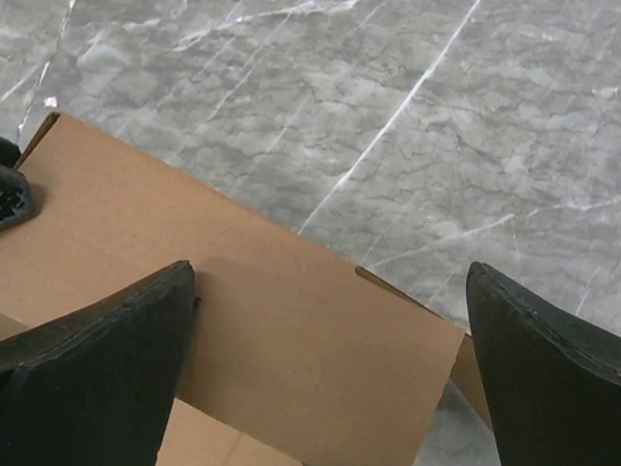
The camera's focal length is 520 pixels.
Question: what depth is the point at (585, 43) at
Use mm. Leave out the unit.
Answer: 295

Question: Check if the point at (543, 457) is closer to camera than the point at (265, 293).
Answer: Yes

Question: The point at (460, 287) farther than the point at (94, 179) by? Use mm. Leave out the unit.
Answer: 110

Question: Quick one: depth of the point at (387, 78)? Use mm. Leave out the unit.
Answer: 281

